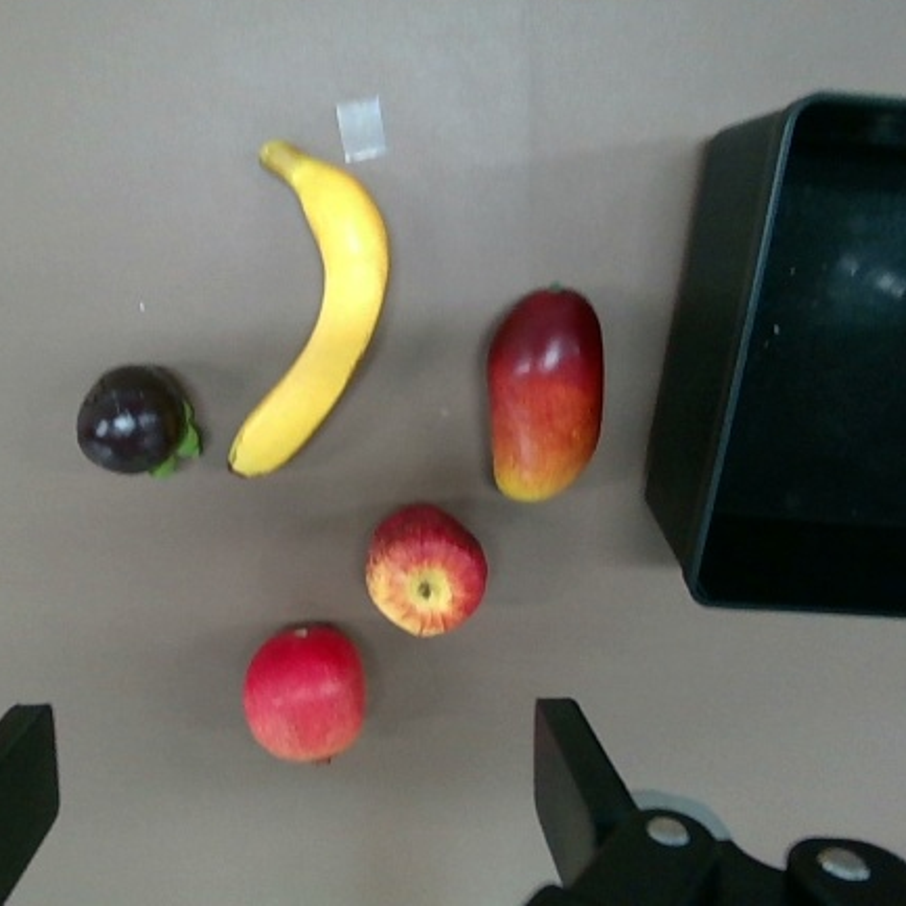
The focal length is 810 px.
- Toward the box located at (x=831, y=446): must the red apple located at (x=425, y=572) shift left or right in the frame?
[A] right [B] left
- [A] right
- Which way across the photo must the box located at (x=831, y=446) be dragged so that it reaches the banana? Pick right or left.
[A] right [B] left
- [B] left
- Quick question: up or down in the image to get the gripper away from the banana?
[A] down [B] up
- [A] down
- In the image, going from the box located at (x=831, y=446) to the banana, is the direction up or down?
[A] down [B] up
- [B] up
- To land on the banana, should the red apple move up or down on screen?
[A] up [B] down
- [A] up
- Suppose the gripper extends 50 cm forward. Do the fingertips end up beyond the point level with the banana?
[A] Yes [B] No
- [A] Yes
